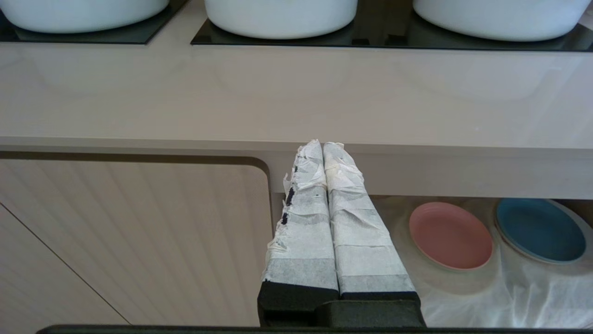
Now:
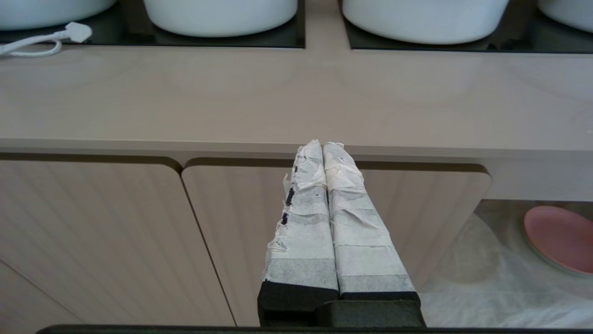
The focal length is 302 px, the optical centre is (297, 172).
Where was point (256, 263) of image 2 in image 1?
[96, 256]
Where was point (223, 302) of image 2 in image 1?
[95, 295]
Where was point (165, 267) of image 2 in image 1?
[12, 261]
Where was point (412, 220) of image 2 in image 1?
[214, 214]
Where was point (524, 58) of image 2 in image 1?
[362, 52]
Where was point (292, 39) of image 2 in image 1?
[140, 34]
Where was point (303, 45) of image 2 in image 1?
[146, 41]
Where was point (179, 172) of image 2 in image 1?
out of view
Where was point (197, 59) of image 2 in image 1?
[29, 54]
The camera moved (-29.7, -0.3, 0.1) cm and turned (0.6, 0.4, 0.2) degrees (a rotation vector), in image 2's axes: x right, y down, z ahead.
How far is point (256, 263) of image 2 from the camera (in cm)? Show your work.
In image 1: (96, 256)
Lens distortion: small
Corrected for the turn = (96, 256) rotated by (-0.6, -0.4, -0.2) degrees = (93, 261)
Parallax in x = 93 - 256 = -163 px
Pixels from centre = 93 - 297 = -204 px
Depth = (focal length * move right - pixels from centre * move ahead) / parallax = (302 * (-29.7) - (-204) * 0.1) / (-163) = (-8969.4 - (-20.4)) / (-163) = -8949 / (-163) = 54.9 cm
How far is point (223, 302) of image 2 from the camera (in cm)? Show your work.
In image 1: (95, 295)
Lens distortion: small
Corrected for the turn = (95, 295) rotated by (-0.6, -0.4, -0.2) degrees = (91, 300)
Parallax in x = 91 - 223 = -132 px
Pixels from centre = 91 - 297 = -206 px
Depth = (focal length * move right - pixels from centre * move ahead) / parallax = (302 * (-29.7) - (-206) * 0.1) / (-132) = (-8969.4 - (-20.6)) / (-132) = -8948.8 / (-132) = 67.8 cm
